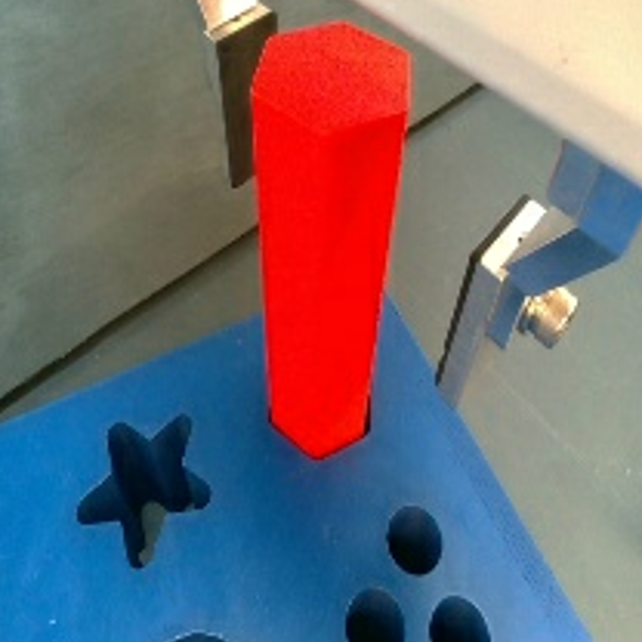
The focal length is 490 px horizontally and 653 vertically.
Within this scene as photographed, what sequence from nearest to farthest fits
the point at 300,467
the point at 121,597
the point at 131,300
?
the point at 121,597
the point at 300,467
the point at 131,300

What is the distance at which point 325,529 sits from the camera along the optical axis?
0.161m

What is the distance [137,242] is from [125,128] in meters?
0.047

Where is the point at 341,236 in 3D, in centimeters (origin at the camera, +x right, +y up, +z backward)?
(0.5, 1.7, -12.8)

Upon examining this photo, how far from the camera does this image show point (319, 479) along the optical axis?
0.170m

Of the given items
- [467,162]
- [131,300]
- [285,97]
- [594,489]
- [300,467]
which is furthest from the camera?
[467,162]

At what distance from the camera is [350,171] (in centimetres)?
11.9

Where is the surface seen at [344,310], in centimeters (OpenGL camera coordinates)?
(0.7, 0.2, -14.3)

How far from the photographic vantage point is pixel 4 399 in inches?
9.55

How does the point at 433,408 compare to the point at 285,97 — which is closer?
the point at 285,97

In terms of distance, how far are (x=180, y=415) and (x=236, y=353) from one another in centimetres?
3.1

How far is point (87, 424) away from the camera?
0.178 m

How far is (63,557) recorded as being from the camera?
0.153 metres

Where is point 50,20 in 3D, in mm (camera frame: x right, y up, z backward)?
(-139, 116, -250)

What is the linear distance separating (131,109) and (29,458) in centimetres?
16.1

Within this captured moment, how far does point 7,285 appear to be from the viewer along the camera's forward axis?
240 mm

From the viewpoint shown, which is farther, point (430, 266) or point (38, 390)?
point (430, 266)

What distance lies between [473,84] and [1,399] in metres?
0.387

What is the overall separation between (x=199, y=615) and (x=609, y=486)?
7.73 inches

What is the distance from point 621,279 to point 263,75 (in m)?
0.276

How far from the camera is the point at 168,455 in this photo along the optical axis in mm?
187

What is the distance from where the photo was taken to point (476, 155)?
370mm

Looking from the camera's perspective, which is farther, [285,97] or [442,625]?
[442,625]
